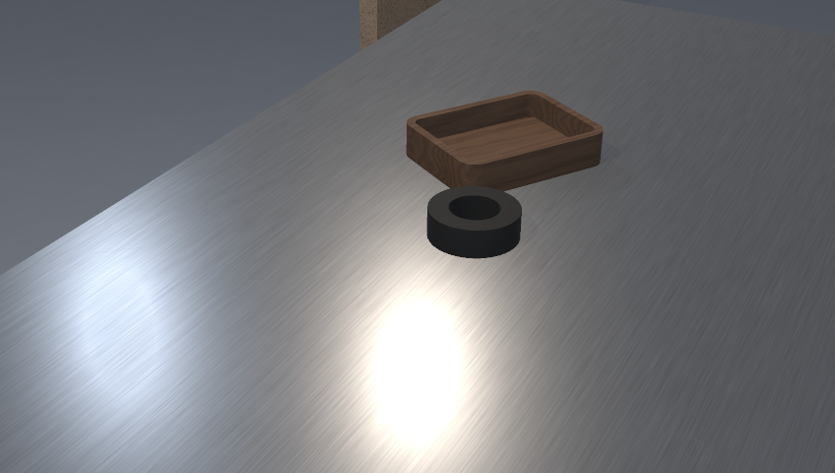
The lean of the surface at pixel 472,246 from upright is 0°.
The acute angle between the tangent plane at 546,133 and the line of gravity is 90°.
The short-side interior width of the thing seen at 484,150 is 7cm.
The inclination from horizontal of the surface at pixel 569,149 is 90°.
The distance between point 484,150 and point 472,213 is 9cm.
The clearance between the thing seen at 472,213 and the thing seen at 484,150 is 2cm.
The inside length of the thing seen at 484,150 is 10cm.
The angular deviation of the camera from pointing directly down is 61°.
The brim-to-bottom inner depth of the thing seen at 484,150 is 2cm.
